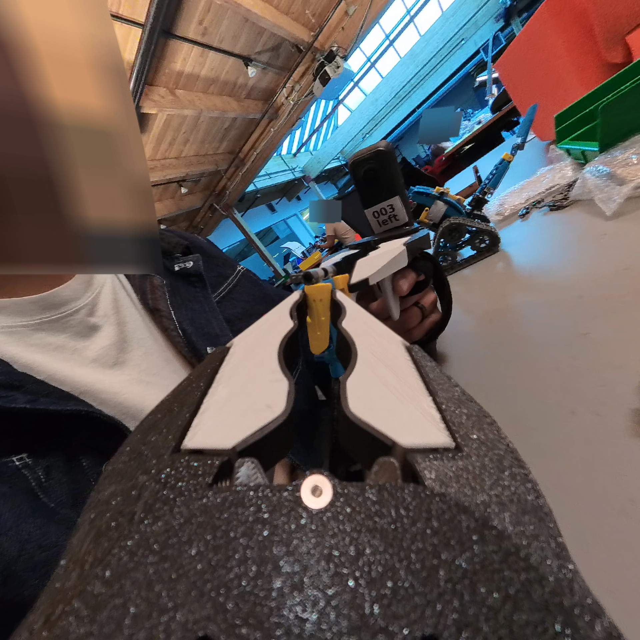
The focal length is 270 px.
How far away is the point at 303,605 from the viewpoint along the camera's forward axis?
3.9cm

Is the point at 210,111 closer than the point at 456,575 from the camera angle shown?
No

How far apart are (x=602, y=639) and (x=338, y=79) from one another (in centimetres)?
526.1

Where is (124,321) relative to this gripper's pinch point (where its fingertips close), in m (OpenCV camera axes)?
(-0.217, 0.017, 0.146)

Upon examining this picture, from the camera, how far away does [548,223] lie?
16.08 inches

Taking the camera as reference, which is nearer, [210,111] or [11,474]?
[11,474]

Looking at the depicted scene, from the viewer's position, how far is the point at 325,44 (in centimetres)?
397.1

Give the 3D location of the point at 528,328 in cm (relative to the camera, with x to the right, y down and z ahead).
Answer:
(20.2, 0.8, 26.0)

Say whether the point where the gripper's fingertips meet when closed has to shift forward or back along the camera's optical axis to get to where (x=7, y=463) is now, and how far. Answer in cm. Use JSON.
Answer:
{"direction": "forward", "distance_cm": 2.7}

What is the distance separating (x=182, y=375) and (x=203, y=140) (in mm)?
5344

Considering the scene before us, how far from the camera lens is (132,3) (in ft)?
7.628

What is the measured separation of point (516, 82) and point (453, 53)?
21.034ft

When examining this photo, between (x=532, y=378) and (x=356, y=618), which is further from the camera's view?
(x=532, y=378)

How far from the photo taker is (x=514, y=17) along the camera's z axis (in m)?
4.611

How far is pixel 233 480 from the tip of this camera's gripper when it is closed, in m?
0.108

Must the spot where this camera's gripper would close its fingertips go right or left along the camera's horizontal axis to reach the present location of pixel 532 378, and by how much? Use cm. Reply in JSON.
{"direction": "right", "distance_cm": 17.0}

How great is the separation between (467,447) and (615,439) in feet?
0.535

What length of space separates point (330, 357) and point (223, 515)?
10.8 cm

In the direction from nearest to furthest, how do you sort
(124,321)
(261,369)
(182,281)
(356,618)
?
(356,618) < (261,369) < (124,321) < (182,281)

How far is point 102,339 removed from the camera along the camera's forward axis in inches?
11.00

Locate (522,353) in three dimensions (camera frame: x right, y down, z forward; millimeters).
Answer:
(181, 30, 241)

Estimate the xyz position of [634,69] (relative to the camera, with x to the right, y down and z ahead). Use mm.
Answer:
(520, -415, 445)

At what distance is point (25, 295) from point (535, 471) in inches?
17.36

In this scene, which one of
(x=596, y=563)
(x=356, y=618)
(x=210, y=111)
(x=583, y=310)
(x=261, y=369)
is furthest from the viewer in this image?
(x=210, y=111)

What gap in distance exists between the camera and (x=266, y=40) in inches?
140.92

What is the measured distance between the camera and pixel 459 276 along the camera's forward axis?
0.456 m

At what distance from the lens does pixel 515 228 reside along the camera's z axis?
1.537 feet
